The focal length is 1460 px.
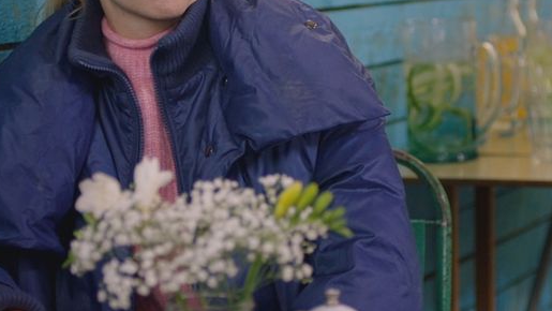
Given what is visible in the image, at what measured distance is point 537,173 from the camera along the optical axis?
3169mm

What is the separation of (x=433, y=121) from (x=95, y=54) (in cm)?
148

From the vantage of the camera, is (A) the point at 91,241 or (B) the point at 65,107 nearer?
(A) the point at 91,241

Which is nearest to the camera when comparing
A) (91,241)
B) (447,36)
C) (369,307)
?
(91,241)

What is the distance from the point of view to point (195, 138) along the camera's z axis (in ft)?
6.53

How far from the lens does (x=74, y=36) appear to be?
79.5 inches

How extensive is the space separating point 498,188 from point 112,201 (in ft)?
9.33

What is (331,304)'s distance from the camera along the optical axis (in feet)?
4.41

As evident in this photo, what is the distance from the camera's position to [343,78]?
202 cm

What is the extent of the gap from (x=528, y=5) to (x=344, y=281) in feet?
7.29

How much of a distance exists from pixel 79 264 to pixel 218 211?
0.46ft

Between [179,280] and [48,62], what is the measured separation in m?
0.84

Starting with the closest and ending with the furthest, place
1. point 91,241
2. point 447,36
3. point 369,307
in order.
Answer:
1. point 91,241
2. point 369,307
3. point 447,36

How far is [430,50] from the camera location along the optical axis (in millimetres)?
3316

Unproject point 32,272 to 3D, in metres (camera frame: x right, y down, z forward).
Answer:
(-0.33, 0.16, 1.98)

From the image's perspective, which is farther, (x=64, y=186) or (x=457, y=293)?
(x=457, y=293)

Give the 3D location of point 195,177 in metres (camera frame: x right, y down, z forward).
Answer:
(-0.11, 0.03, 1.98)

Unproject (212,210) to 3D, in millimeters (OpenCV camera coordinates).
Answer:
(-52, 46, 1213)

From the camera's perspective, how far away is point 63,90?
1978 millimetres

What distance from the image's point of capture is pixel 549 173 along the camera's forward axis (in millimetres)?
3168

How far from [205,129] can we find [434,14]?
1.72m

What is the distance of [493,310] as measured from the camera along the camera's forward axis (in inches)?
146

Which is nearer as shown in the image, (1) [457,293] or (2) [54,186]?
(2) [54,186]
